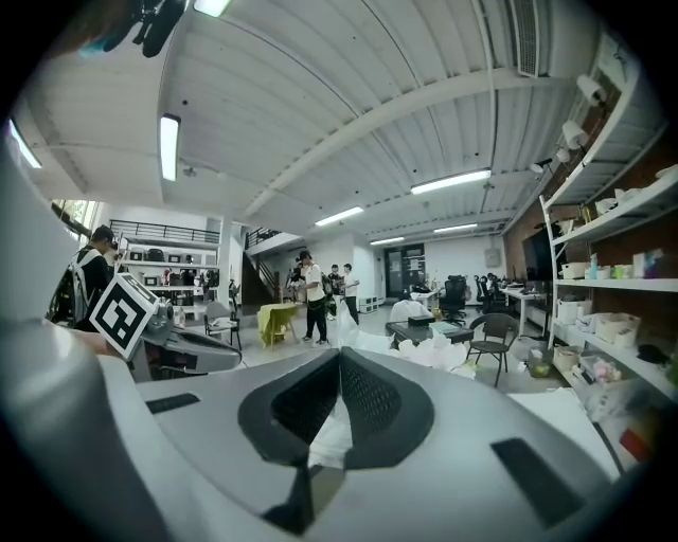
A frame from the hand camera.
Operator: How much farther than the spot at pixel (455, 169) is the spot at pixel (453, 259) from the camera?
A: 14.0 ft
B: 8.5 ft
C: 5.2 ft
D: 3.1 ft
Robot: B
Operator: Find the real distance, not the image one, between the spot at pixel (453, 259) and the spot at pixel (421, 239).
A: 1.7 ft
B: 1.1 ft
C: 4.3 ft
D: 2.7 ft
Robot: C
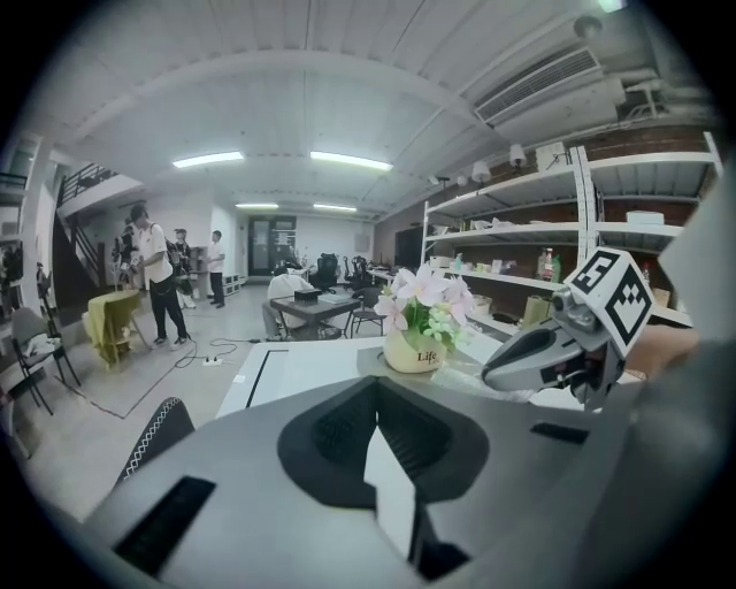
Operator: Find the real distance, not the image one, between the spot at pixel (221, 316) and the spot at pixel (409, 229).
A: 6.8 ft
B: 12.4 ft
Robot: B
